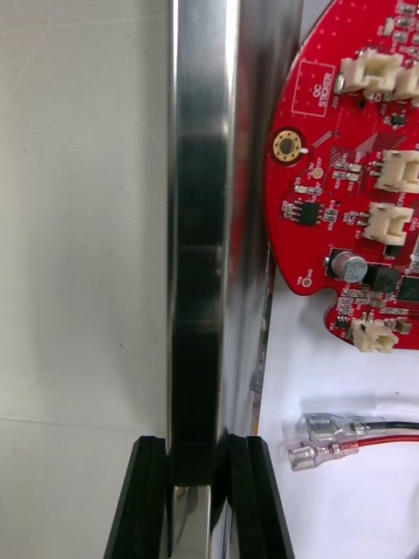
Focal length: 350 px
1. Estimate depth: the point at (156,241). Reply in plain English.
Looks like 9.5 centimetres.
2. The point at (199,323): more than 4.2 centimetres from the lens or not?
yes
3. Out of the point at (110,225) and the point at (359,124), which one is the farther away? Reply in plain English.
the point at (110,225)
